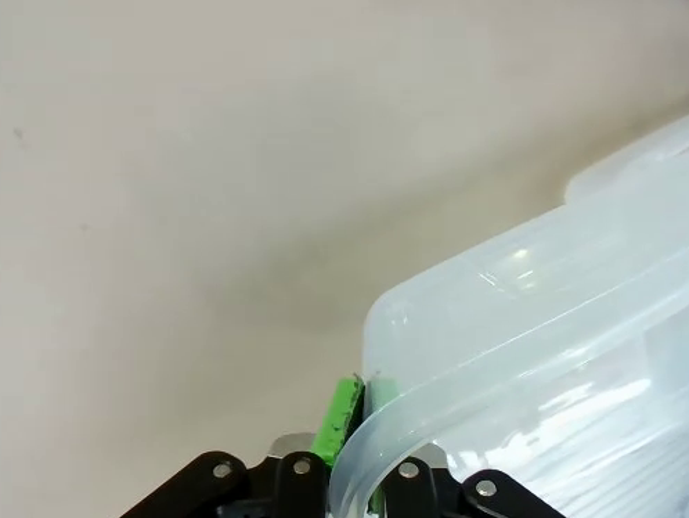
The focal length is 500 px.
Q: Depth to the spot at pixel (433, 211), please. Use mm.
A: 355 millimetres
Q: How far would I have to move to get from the spot at pixel (361, 165) to the spot at pixel (127, 17) in a straight line (mm)?
A: 199 millimetres
Q: camera to the spot at pixel (49, 276) distance pls
Use mm.
A: 341 millimetres
Q: distance the spot at pixel (246, 399) and the spot at pixel (342, 2)
Use mm.
A: 303 millimetres
Q: Checking: how far is the spot at pixel (361, 165) from my camera right now (mm)?
A: 343 millimetres
Q: farther from camera: the spot at pixel (342, 2) than the spot at pixel (497, 229)? Yes or no?
A: no
Q: Can you estimate how far the spot at pixel (49, 276) is from the spot at pixel (497, 229) (mm)?
A: 344 millimetres
